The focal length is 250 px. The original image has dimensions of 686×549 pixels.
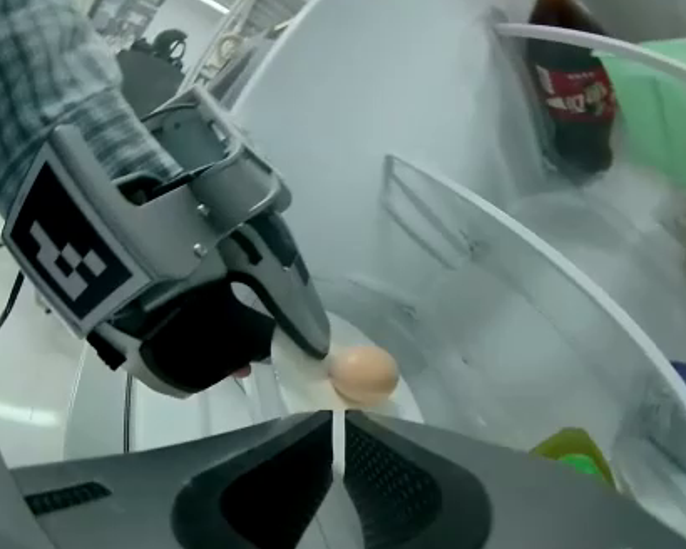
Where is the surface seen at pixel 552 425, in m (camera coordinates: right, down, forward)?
(0.304, 0.211, 0.266)

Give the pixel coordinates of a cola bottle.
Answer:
[568, 54]

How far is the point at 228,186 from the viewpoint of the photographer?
0.333 feet

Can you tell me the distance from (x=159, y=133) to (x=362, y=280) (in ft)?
0.983

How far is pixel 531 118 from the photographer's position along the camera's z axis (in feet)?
0.943

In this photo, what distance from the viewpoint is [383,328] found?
1.383 ft

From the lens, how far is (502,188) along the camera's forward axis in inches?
14.48

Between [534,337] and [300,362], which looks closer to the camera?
[300,362]

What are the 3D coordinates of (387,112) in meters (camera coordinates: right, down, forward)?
(0.044, -0.159, 0.228)

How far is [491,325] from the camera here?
0.383 meters

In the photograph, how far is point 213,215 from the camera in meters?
0.102

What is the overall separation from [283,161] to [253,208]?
0.443ft

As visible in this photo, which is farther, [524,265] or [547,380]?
[524,265]

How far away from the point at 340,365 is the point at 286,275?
0.224 ft

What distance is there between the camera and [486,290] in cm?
40.6

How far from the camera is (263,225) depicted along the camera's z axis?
0.469 ft

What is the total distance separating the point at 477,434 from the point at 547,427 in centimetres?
10.5

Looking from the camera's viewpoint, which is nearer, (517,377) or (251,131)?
(251,131)
